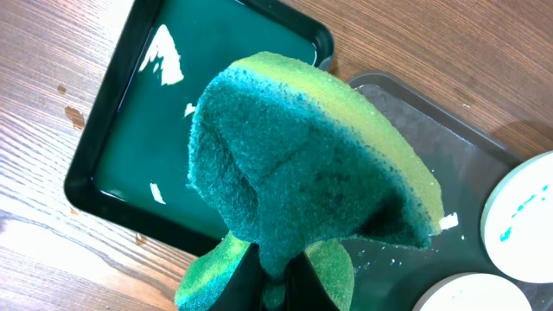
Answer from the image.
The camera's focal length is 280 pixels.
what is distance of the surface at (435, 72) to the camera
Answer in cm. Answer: 32.7
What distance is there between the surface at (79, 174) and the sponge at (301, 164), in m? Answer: 0.305
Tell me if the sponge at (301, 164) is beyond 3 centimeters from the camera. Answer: yes
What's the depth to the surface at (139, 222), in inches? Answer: 11.9
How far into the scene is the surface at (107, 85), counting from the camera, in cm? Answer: 26.6
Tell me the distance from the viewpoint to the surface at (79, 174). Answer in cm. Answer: 28.6
